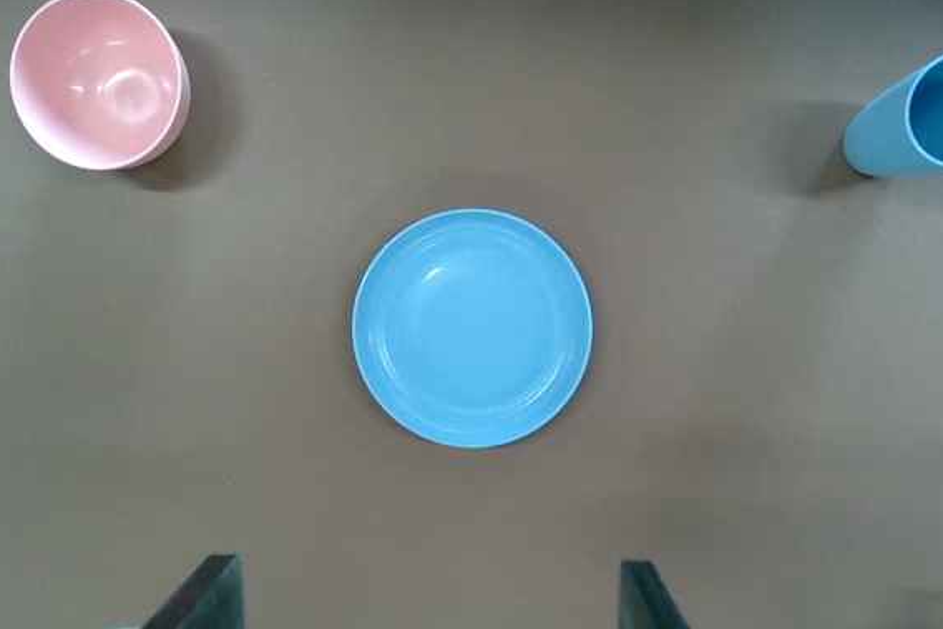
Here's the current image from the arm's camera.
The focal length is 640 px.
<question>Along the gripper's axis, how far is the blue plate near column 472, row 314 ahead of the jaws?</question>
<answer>Roughly 15.6 inches.</answer>
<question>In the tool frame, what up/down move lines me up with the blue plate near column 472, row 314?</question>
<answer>Up: 1.5 inches.</answer>
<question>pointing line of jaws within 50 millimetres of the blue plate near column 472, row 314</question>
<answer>yes</answer>
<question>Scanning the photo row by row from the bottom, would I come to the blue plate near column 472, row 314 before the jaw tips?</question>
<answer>No.</answer>
